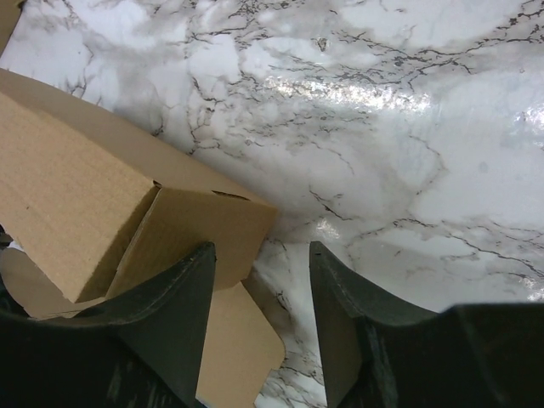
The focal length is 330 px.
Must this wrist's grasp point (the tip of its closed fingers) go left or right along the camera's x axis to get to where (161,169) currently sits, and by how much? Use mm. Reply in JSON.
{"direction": "left", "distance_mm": 36}

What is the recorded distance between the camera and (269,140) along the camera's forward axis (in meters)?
0.200

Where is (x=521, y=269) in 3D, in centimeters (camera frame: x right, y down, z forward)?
(10.8, 2.8, 14.4)

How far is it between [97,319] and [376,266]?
0.142 metres

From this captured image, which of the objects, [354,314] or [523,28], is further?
[523,28]

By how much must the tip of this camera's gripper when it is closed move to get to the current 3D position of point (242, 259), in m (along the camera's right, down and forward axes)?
(-0.013, 0.012, 0.048)

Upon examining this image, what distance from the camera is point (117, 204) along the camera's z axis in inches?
4.04

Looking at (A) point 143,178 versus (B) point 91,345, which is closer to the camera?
(B) point 91,345

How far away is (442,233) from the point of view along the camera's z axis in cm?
15.8

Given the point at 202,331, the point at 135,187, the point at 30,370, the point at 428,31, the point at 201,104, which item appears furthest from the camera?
the point at 201,104

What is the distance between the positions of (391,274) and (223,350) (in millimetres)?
136

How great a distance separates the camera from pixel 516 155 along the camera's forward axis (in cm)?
13.9

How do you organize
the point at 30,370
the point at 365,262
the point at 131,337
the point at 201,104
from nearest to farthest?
the point at 30,370, the point at 131,337, the point at 365,262, the point at 201,104

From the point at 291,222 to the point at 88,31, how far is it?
0.780ft

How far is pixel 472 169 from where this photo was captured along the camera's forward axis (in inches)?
5.82

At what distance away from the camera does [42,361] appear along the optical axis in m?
0.045

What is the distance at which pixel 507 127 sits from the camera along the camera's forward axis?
0.456ft

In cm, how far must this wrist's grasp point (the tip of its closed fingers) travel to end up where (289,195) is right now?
5.8

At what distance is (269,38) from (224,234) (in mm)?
116

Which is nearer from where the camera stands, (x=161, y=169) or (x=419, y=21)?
(x=161, y=169)

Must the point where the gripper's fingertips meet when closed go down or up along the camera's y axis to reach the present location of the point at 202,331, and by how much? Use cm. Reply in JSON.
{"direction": "down", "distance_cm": 2.7}

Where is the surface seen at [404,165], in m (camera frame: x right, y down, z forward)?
(0.063, -0.020, 0.163)

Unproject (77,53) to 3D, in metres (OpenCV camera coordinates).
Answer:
(-0.171, -0.132, 0.287)

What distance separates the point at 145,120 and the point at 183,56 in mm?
59

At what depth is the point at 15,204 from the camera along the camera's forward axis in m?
0.122

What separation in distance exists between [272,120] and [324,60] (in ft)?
0.143

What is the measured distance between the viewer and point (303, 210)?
19.5 centimetres
